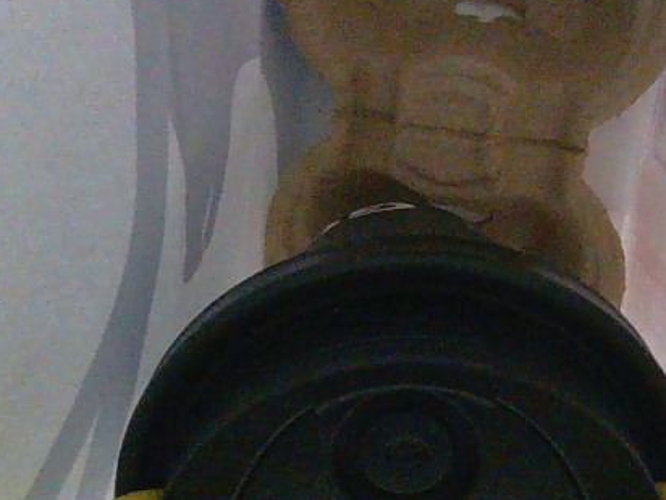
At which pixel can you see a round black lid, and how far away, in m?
(404, 468), 0.082 m

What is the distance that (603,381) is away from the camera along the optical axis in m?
0.08

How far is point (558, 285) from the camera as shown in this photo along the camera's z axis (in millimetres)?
82

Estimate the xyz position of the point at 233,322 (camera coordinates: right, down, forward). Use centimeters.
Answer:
(-1.3, 1.0, 8.8)

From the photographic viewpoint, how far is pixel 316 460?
3.20 inches

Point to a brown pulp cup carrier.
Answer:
(445,110)

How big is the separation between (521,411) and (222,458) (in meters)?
0.04

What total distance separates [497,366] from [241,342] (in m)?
0.04

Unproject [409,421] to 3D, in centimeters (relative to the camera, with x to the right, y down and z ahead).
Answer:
(1.0, 2.2, 8.0)

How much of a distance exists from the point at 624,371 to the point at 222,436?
0.06m

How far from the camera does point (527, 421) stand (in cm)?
7.6

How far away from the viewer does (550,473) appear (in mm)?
78

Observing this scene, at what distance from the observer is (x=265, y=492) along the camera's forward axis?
83 mm

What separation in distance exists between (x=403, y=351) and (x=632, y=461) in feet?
0.11

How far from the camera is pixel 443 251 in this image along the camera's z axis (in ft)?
0.27

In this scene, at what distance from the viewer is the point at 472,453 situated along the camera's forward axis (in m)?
0.08
